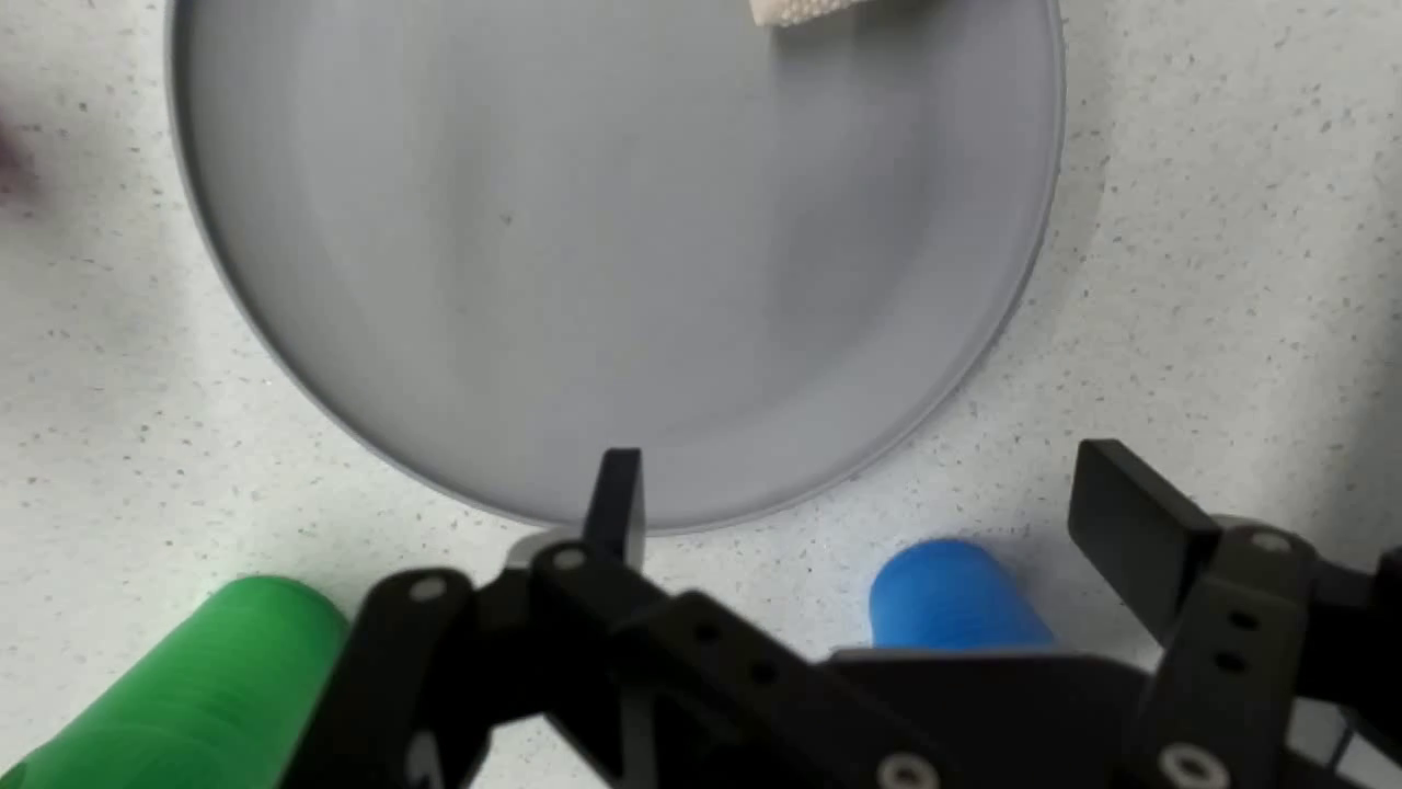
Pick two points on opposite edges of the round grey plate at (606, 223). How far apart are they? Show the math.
True size ≈ 26.0 cm
Edge pixels: (221, 265), (1030, 265)
Size in the image = 1030 - 221 = 809 px
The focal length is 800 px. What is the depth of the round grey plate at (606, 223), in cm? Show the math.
Depth = focal length * true size / size in the image = 800 * 26.0 / 809 = 25.7 cm
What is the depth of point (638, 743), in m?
0.097
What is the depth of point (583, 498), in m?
0.297
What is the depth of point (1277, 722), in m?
0.074
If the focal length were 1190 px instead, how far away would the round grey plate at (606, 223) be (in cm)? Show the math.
Depth = focal length * true size / size in the image = 1190 * 26.0 / 809 = 38.2 cm
